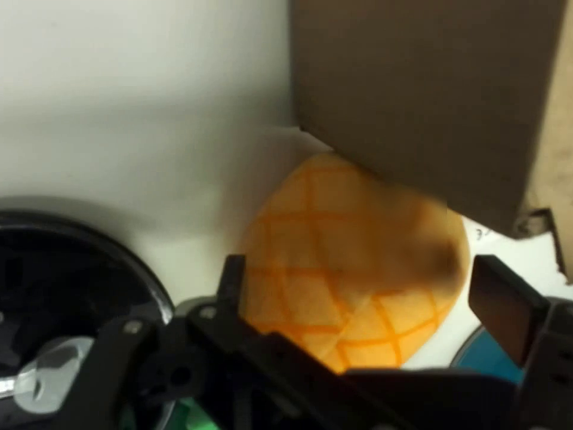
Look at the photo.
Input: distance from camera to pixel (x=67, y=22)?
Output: 12.9 centimeters.
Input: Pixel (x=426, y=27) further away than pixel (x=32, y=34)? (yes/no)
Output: No.
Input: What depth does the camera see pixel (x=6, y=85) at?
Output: 12.8 centimeters.
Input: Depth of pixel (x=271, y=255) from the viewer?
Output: 16.0 centimeters.
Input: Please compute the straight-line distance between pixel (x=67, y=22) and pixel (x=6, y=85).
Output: 2.6 centimeters.
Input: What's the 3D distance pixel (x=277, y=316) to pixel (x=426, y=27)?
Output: 10.2 centimeters.
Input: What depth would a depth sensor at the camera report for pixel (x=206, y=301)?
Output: 12.3 centimeters.
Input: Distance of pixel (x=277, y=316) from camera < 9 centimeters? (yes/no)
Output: No.
